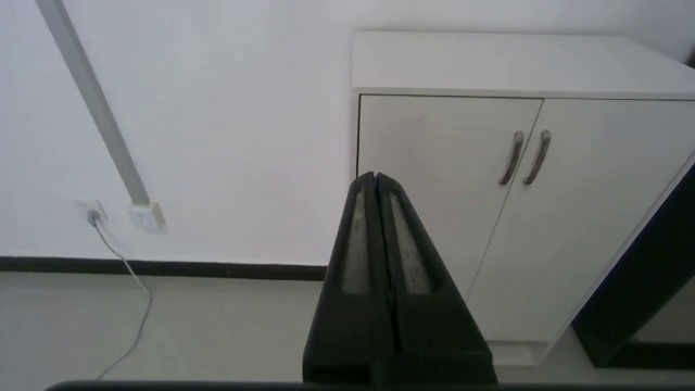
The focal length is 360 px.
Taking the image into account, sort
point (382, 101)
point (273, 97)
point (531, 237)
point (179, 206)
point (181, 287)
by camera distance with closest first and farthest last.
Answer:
point (382, 101) < point (531, 237) < point (273, 97) < point (179, 206) < point (181, 287)

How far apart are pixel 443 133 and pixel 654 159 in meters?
0.307

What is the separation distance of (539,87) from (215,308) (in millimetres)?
956

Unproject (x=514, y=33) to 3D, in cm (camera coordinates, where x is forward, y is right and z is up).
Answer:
(64.9, 30.8, 30.4)

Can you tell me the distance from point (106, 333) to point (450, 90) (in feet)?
3.487

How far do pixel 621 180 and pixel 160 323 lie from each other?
1.097 metres

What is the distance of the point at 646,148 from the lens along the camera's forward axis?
0.486 metres

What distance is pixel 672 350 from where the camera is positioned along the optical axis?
911 millimetres

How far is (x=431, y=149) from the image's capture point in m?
0.486

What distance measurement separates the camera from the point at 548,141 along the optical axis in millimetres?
475

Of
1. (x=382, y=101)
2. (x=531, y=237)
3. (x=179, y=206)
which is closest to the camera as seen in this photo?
(x=382, y=101)

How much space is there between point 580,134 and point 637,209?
7.66 inches

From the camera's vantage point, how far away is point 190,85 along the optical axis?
718 mm

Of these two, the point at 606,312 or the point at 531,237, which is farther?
the point at 606,312

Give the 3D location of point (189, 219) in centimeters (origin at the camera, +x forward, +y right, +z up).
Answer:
(95.5, -41.6, -5.4)

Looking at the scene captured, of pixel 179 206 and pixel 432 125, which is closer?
pixel 432 125

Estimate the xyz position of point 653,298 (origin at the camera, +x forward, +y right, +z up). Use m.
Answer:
(0.700, 0.609, -0.195)

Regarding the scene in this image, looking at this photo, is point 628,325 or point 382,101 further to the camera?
point 628,325

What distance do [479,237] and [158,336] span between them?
869 mm

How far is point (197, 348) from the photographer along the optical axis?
3.082 feet

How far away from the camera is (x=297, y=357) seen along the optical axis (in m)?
0.888

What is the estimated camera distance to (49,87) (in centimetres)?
72.7

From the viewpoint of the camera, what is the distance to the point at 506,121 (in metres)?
0.462
